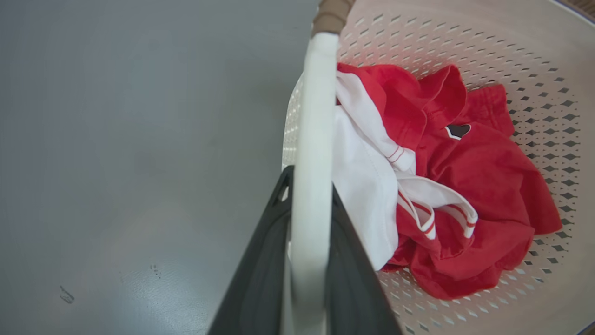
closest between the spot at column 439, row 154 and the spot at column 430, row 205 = The spot at column 430, row 205.
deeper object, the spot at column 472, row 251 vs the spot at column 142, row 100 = The spot at column 142, row 100.
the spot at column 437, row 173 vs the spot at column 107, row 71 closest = The spot at column 437, row 173.
